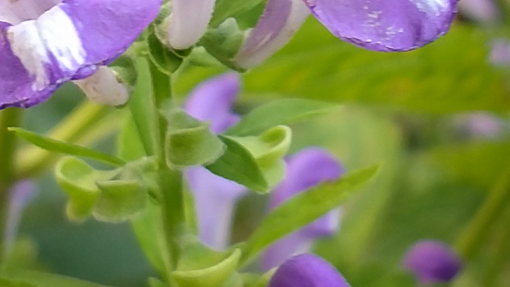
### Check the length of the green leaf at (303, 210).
0.4 in.

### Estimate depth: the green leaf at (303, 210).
3.6 in.

